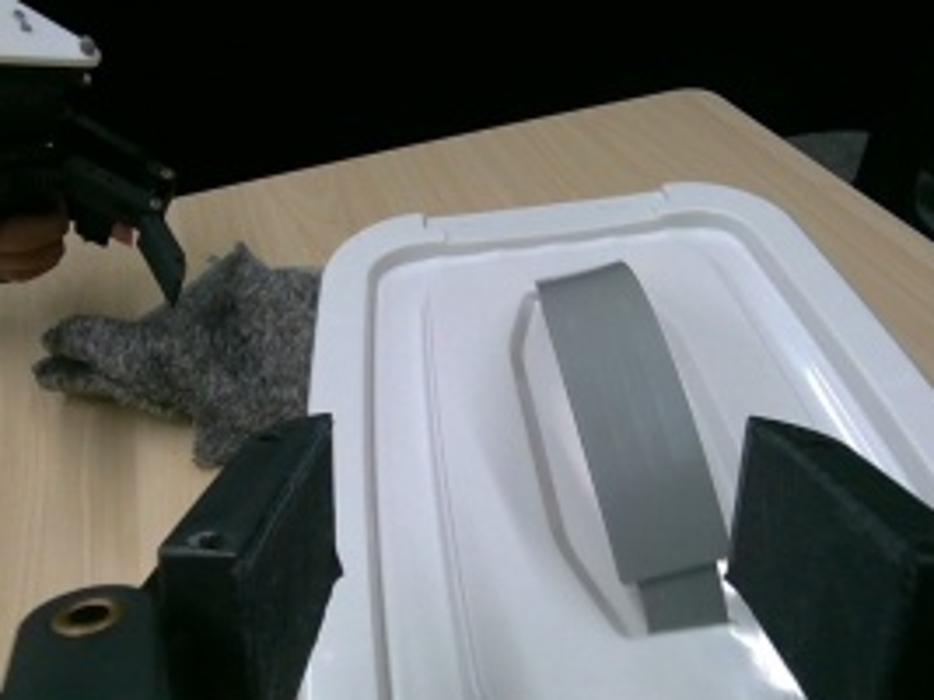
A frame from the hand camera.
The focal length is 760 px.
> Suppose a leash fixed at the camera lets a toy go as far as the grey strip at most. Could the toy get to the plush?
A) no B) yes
A
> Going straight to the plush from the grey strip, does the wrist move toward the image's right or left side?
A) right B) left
B
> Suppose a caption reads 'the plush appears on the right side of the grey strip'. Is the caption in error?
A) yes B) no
A
